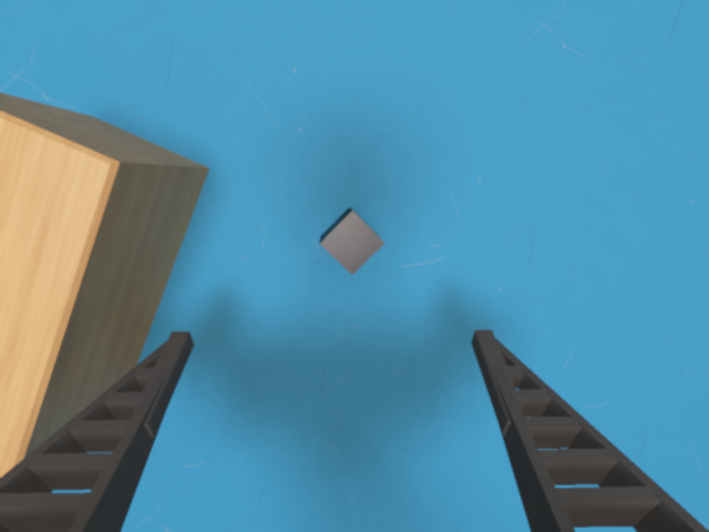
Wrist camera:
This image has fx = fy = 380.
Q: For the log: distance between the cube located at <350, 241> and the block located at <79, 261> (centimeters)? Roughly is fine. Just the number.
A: 10
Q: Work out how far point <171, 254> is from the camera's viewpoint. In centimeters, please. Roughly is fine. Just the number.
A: 17
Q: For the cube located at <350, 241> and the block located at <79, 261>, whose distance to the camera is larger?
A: cube
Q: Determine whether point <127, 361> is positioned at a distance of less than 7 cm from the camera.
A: No.
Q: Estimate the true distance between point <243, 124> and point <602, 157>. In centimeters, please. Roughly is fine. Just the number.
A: 17
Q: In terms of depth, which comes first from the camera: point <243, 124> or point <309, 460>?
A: point <243, 124>
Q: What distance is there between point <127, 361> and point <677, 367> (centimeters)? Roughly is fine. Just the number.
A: 29
